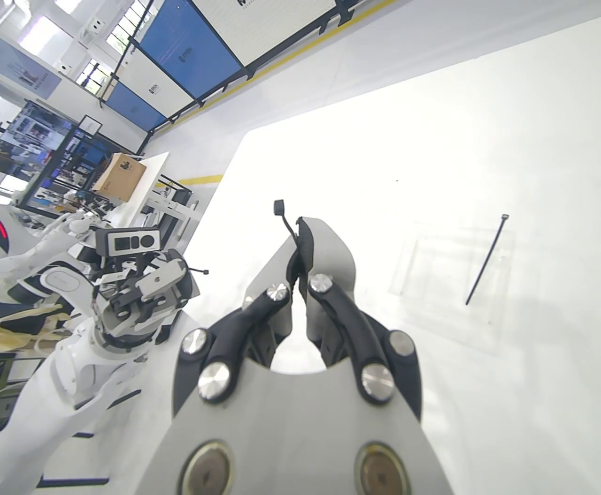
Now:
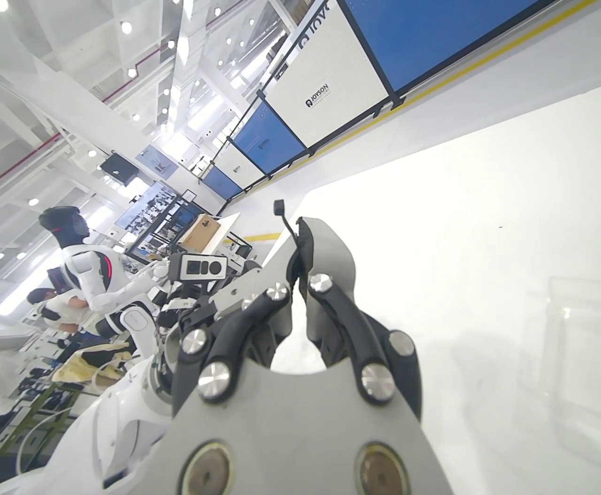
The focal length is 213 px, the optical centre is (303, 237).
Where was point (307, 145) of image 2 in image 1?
[243, 63]
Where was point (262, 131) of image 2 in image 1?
[181, 33]
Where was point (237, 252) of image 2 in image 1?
[174, 198]
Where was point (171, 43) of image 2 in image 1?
out of view
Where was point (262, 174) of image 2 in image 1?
[190, 99]
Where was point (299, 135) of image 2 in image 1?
[232, 46]
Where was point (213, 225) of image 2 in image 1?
[136, 168]
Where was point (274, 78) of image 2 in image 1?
out of view
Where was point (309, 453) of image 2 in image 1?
on the gripper
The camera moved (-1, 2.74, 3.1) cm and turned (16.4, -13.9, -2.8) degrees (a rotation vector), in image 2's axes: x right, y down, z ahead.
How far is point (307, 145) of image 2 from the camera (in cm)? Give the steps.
In image 1: (243, 63)
Lens distortion: small
Corrected for the turn = (243, 63) rotated by (-16.4, 13.9, 2.8) degrees = (307, 150)
Parallax in y = 150 - 145 = 5 px, too small to triangulate
Depth ≈ 299.0 cm
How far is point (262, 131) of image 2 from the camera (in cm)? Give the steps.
In image 1: (181, 33)
Lens distortion: small
Corrected for the turn = (181, 33) rotated by (-16.4, 13.9, 2.8) degrees = (264, 135)
Parallax in y = 135 - 131 = 4 px, too small to triangulate
Depth ≈ 314.3 cm
